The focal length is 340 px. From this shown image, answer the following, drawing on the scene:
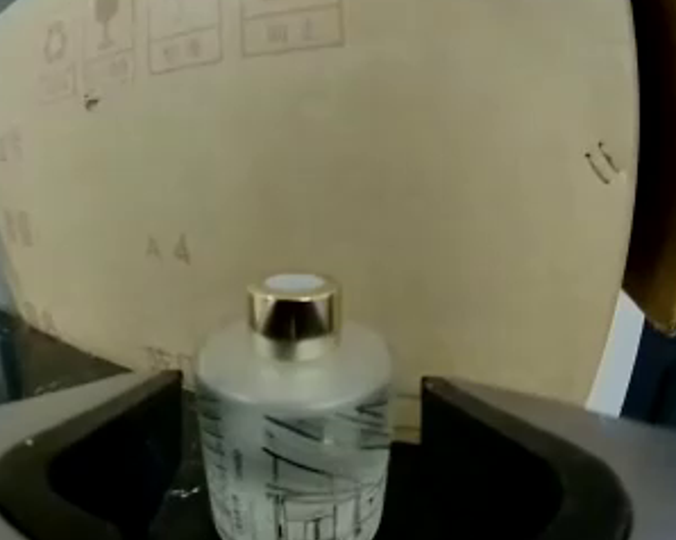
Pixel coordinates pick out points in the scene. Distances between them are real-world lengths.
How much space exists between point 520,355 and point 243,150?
16.7 centimetres

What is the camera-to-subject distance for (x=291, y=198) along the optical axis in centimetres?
15.7

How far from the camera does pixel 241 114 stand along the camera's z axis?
5.79 inches

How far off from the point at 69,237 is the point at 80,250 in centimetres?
1.5

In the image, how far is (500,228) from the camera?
0.144 m

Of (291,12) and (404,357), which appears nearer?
(291,12)

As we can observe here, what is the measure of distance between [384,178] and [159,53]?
0.136 m

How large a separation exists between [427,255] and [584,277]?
0.245 feet

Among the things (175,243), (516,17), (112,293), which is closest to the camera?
(516,17)

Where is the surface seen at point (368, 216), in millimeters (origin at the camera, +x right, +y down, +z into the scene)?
(14, -24, 153)

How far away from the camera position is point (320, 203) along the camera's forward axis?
155 mm

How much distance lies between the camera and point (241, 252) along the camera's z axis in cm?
17.3

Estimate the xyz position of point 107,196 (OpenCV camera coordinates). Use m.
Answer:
(-0.145, -0.043, 0.184)

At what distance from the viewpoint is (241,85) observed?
0.142m

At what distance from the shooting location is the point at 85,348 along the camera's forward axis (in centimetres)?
24.5

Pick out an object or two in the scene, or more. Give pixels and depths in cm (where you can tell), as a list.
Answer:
- cardboard box [309, 71]: 13.4 cm
- bottle [291, 429]

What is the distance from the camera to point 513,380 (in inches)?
6.58

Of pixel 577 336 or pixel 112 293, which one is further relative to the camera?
pixel 112 293
